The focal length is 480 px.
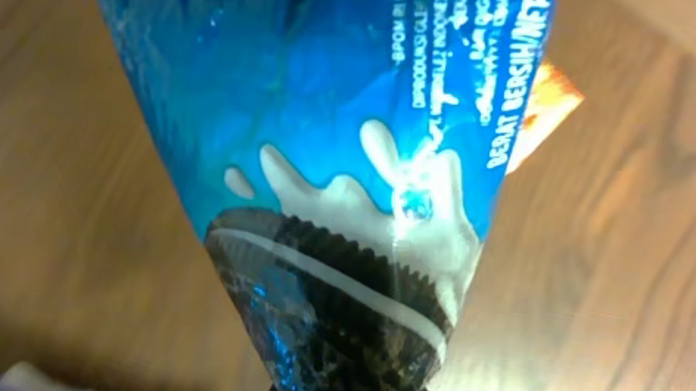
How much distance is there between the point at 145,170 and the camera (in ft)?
0.886

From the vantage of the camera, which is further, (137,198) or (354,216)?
(137,198)

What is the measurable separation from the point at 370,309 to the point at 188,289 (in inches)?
9.21

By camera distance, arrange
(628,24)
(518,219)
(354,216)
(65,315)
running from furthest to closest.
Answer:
(628,24) > (518,219) > (65,315) > (354,216)

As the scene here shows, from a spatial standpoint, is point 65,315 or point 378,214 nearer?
point 378,214

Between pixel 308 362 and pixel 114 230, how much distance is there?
9.34 inches

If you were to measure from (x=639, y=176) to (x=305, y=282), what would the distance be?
0.367 metres

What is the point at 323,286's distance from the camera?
61mm

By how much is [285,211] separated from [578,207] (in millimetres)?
326

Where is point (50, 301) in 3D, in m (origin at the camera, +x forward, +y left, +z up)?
(0.253, 0.161, -0.058)

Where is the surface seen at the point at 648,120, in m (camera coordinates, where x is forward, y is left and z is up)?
(0.360, -0.223, 0.056)

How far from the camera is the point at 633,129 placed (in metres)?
0.356

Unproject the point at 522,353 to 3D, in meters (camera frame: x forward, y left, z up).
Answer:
(0.321, -0.117, -0.105)

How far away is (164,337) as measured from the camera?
26.6 centimetres

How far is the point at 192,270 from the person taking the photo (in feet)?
0.894

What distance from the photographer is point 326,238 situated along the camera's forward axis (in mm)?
61

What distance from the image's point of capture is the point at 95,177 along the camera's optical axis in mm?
263

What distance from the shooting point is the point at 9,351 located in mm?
246

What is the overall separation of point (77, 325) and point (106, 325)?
15mm

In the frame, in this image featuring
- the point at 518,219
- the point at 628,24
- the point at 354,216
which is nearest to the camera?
the point at 354,216

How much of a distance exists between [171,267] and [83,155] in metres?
0.080

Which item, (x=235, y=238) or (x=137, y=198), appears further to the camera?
(x=137, y=198)

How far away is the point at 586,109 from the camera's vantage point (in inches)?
13.66
